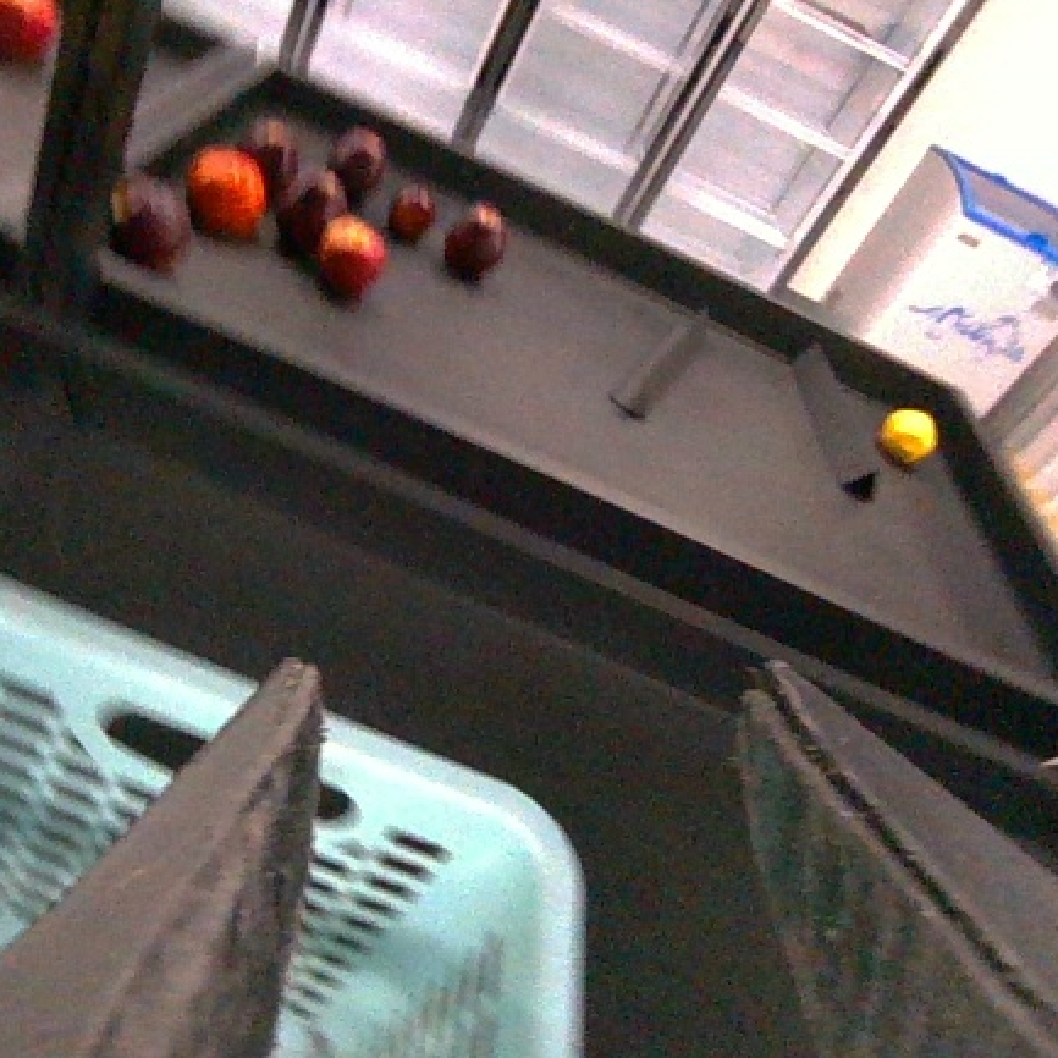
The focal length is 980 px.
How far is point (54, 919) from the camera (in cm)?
6.4
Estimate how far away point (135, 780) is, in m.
0.401
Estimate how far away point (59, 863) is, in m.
0.436
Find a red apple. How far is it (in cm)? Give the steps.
Location: (350, 245)
Edge pixels: (324, 280), (375, 230)
Span in pixels = sqrt((375 - 324)^2 + (280 - 230)^2) = 71 px
True span ≈ 8.8 cm
Distance from the camera = focal length * true span / span in pixels = 980 * 8.8 / 71 = 121.5 cm
